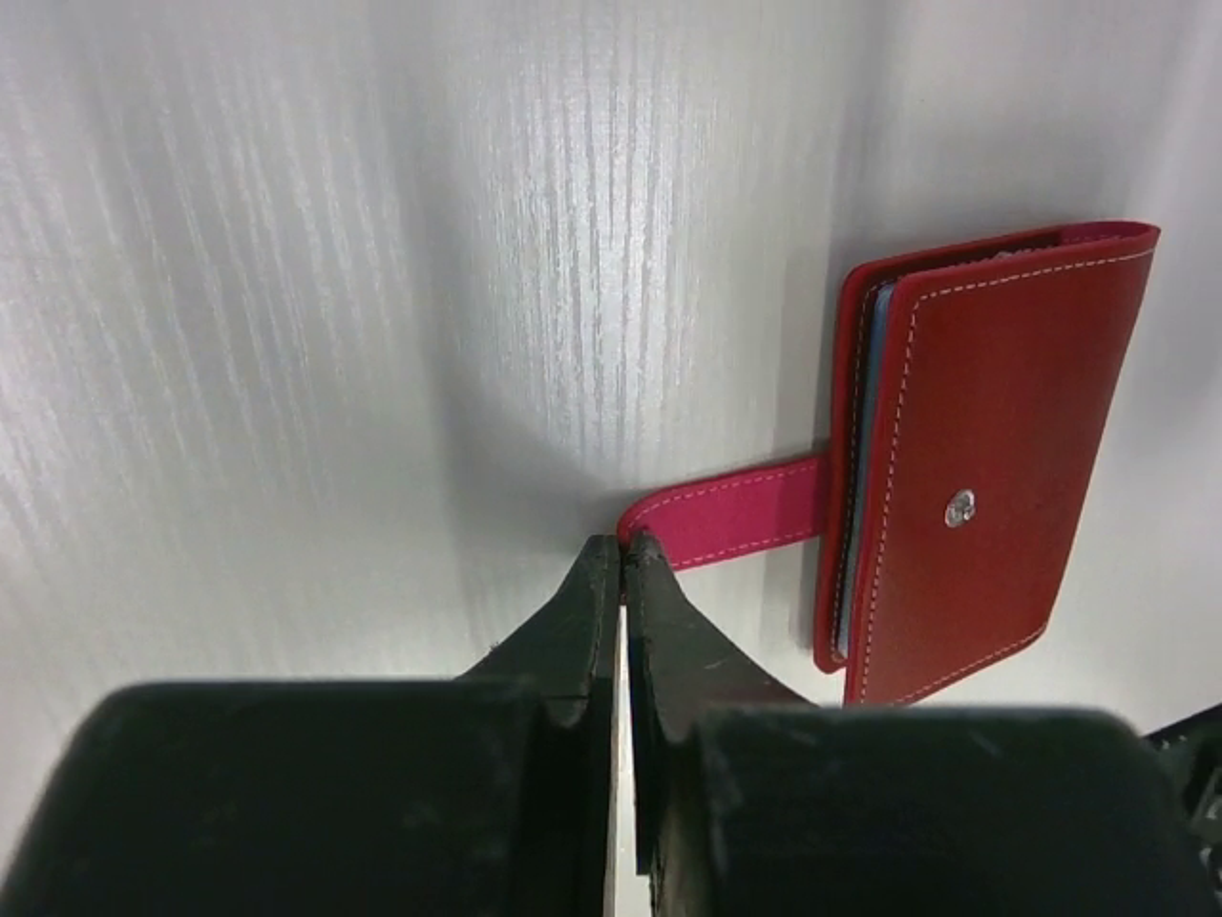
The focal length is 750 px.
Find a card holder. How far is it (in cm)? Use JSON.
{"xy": [957, 463], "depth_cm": 15.1}
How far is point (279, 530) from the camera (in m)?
0.125
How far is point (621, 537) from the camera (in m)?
0.149
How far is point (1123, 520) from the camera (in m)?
0.224
